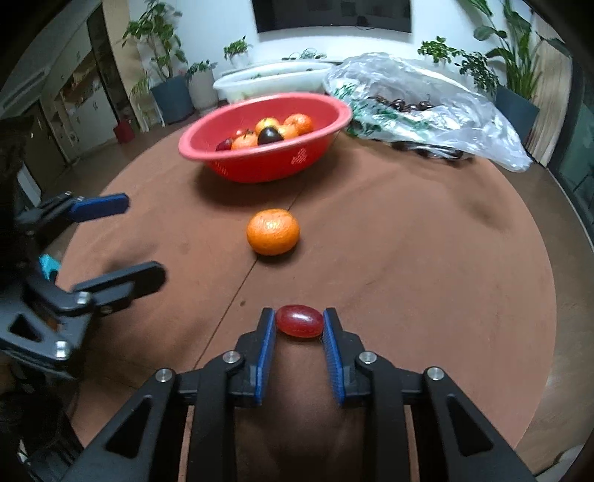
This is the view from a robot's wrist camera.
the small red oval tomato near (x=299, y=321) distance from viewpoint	11.9 centimetres
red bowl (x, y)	(x=260, y=163)
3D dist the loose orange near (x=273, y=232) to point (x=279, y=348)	7.2 centimetres
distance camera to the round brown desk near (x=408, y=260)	15.2 centimetres
